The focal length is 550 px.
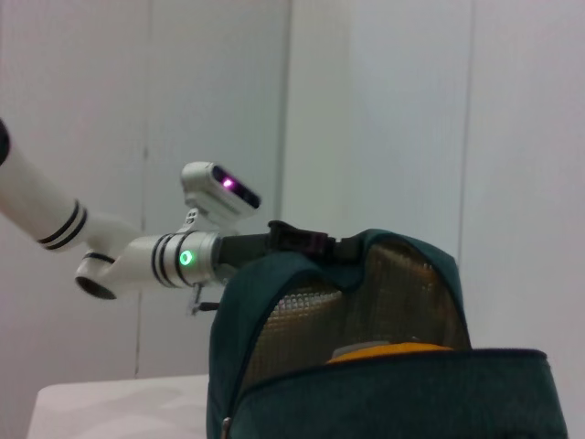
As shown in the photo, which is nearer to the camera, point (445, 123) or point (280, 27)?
point (445, 123)

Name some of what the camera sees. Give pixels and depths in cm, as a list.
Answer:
- bag (384, 398): 30.1 cm

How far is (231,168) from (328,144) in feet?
1.058

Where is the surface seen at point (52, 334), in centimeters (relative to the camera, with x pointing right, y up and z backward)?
(-57.5, -26.4, -130.6)

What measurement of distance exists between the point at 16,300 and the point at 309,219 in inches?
27.48

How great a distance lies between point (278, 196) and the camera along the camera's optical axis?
1.399 metres

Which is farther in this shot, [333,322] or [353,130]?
[353,130]

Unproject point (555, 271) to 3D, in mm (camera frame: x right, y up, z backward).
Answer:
(298, -58, -648)

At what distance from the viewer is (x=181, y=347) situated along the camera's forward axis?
4.509 ft

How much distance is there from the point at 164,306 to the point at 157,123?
1.468ft

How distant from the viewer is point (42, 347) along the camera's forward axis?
4.279 feet

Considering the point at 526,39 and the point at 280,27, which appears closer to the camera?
the point at 526,39

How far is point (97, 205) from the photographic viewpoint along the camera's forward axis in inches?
51.74

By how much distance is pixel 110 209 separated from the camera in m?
1.321

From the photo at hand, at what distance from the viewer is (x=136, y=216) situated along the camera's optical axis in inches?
52.61

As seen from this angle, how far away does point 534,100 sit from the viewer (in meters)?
0.679

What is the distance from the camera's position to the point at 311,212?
1.228 meters

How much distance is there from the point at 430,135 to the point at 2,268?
1.000 meters
